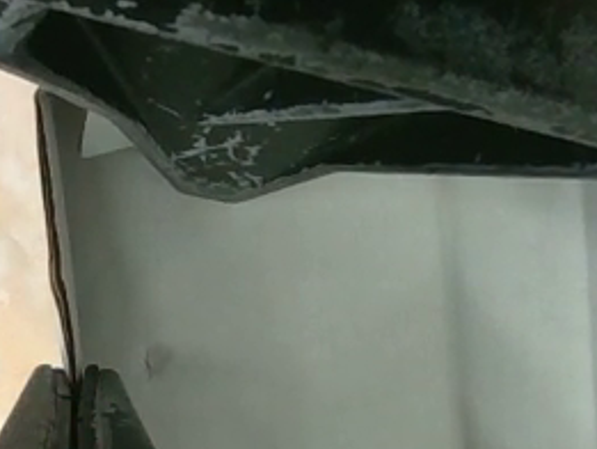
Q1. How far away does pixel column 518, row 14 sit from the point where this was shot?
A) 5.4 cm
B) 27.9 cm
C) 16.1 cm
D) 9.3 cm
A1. D)

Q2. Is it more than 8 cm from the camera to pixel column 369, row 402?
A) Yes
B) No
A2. A)

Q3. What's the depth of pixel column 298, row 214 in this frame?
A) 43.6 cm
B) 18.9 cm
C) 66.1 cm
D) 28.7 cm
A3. B)

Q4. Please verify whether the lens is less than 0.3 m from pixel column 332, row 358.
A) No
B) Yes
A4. B)

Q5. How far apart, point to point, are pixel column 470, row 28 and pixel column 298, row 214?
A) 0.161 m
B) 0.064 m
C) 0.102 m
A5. C)

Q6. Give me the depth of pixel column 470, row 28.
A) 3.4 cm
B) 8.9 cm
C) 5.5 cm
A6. B)

